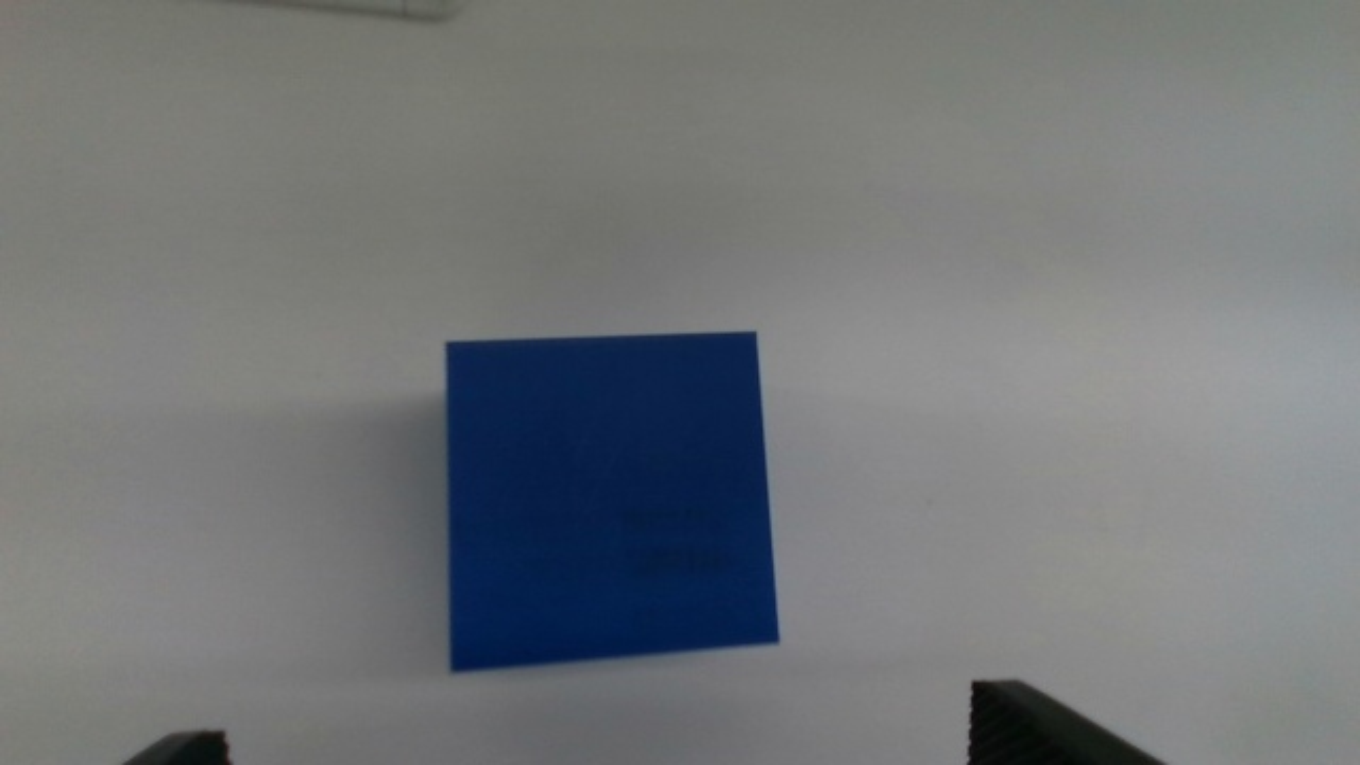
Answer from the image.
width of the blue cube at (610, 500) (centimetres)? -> 4.9cm wide.
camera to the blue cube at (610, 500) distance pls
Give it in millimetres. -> Estimated at 147mm.
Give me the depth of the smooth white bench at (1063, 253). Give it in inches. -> Depth: 7.8in.
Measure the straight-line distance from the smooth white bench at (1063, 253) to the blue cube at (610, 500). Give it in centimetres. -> It's about 11.1cm.
